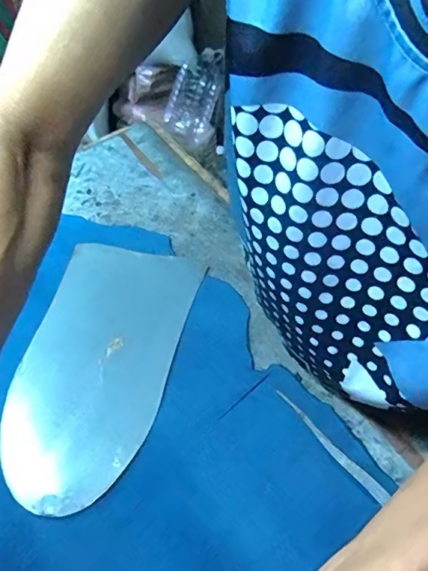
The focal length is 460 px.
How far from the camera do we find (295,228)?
0.930 ft

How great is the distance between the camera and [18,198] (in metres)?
0.29

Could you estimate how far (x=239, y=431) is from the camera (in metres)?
0.44

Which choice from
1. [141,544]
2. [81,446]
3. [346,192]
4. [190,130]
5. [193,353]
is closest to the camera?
[346,192]

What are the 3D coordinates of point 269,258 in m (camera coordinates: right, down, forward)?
(0.039, -0.019, 0.319)

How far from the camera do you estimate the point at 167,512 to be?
0.40 meters

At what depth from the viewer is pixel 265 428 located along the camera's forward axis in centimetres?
44.2

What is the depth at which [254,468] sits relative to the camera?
16.57 inches

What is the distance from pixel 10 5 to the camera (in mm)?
1264

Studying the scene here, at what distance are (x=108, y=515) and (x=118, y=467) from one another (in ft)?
0.12

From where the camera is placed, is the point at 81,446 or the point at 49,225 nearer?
the point at 49,225

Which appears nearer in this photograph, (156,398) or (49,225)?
(49,225)

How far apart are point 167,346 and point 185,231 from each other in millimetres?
180

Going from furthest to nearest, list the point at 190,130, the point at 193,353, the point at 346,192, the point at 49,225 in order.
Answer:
the point at 190,130
the point at 193,353
the point at 49,225
the point at 346,192

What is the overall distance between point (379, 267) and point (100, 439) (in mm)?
299

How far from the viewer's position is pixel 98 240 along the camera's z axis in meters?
0.60

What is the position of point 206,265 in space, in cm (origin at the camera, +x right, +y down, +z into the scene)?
(-0.9, -2.5, 56.9)

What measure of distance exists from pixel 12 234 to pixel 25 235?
0.046 feet

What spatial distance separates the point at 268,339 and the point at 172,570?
0.22 metres

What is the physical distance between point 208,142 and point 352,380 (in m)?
1.78

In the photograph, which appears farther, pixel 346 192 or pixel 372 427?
pixel 372 427

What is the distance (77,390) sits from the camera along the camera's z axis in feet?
1.52

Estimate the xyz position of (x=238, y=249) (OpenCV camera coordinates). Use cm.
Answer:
(3.1, -4.6, 58.0)
